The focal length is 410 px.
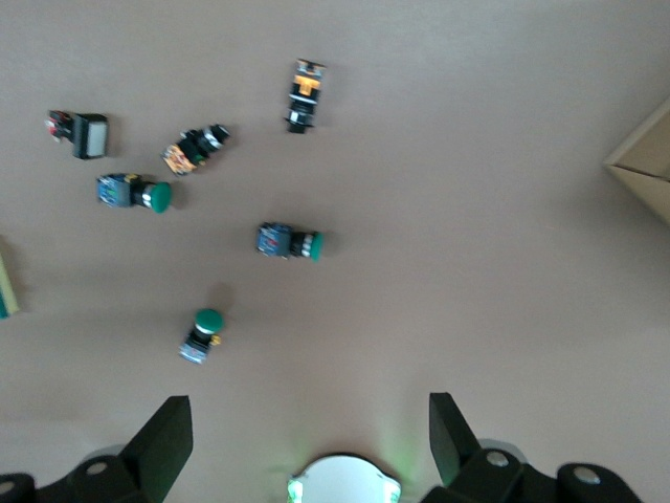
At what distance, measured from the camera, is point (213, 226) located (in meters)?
0.524

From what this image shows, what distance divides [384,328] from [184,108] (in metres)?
0.382

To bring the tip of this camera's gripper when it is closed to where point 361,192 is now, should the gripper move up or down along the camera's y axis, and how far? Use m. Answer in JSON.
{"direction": "up", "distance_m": 0.134}

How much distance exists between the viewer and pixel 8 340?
60.8 cm

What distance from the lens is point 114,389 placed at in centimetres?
63.8

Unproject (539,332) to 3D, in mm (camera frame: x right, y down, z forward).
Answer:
(285, 112, 568)

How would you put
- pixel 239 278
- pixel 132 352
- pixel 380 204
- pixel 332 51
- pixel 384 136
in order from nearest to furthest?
pixel 332 51 < pixel 384 136 < pixel 380 204 < pixel 239 278 < pixel 132 352

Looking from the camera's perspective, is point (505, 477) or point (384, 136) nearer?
point (505, 477)

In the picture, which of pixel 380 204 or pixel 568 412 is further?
pixel 568 412

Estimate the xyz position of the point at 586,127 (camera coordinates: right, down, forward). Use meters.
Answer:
(0.285, -0.144, 0.459)

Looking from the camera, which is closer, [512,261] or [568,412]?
[512,261]

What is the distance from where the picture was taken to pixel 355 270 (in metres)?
0.541

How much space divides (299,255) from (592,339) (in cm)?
42.9

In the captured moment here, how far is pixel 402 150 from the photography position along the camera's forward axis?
47.7 cm

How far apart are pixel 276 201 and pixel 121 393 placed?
0.416 m

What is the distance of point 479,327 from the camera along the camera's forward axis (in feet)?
1.865

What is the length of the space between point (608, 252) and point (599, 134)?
154 millimetres

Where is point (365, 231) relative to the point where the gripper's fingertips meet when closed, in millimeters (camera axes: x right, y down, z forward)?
(47, -88, 354)

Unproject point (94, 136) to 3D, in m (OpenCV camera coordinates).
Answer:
(-0.280, -0.134, 0.462)

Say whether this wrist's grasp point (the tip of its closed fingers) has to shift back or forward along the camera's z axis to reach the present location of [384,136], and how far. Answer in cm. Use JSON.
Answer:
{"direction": "forward", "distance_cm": 30.8}

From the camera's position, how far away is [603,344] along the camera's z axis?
1.876ft

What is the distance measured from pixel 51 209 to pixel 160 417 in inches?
20.23

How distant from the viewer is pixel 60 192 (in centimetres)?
51.2

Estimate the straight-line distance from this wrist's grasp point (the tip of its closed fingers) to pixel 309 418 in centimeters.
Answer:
52.5

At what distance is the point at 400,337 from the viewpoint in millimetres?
580

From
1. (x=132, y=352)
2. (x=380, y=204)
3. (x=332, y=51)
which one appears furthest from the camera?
(x=132, y=352)
